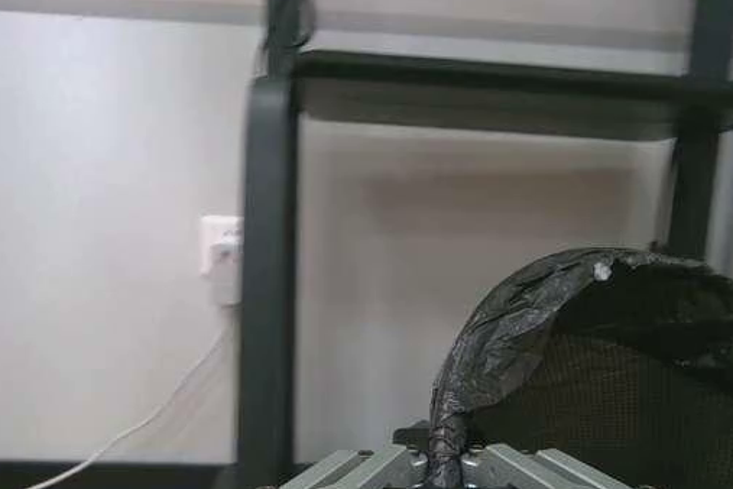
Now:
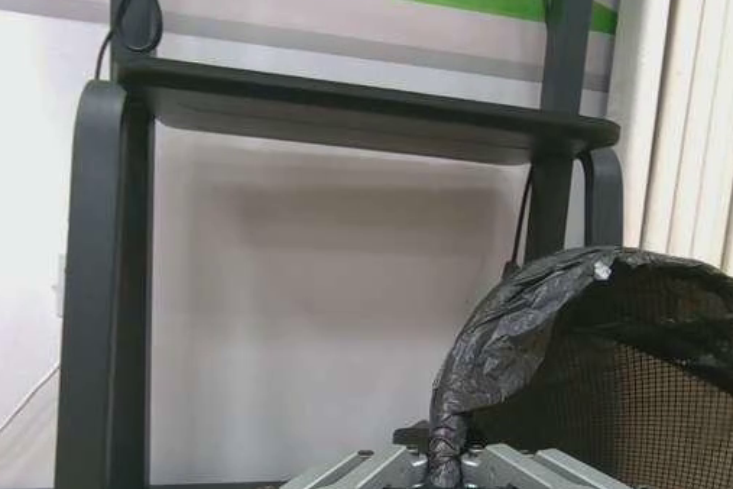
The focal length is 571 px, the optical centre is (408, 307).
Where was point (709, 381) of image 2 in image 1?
moved
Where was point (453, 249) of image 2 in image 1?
[587, 231]
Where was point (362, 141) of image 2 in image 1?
[502, 123]
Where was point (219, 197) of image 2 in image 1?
[355, 186]
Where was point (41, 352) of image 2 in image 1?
[196, 336]
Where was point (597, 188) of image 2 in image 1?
out of view
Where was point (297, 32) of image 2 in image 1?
[430, 18]
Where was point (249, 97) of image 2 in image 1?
[408, 84]
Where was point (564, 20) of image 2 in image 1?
out of view
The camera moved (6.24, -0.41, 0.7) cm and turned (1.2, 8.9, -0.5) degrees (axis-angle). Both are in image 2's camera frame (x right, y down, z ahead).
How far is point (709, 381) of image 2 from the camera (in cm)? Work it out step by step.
In image 1: it moved, so can't triangulate
Depth by eye ≈ 27.8 cm
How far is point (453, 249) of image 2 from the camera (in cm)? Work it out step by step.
In image 1: (587, 231)
Lens distortion: small
With the camera's turn undone = (587, 231) rotated by (-1.2, -8.9, 0.5) degrees = (494, 247)
Parallax in x = 494 - 453 = 41 px
Pixels from centre = 494 - 408 = 86 px
Depth = (focal length × move right - pixels from centre × move ahead) / parallax = (571 × 6.24 - 86 × 0.7) / 41 = (3563.04 - 60.2) / 41 = 3502.84 / 41 = 85.4 cm
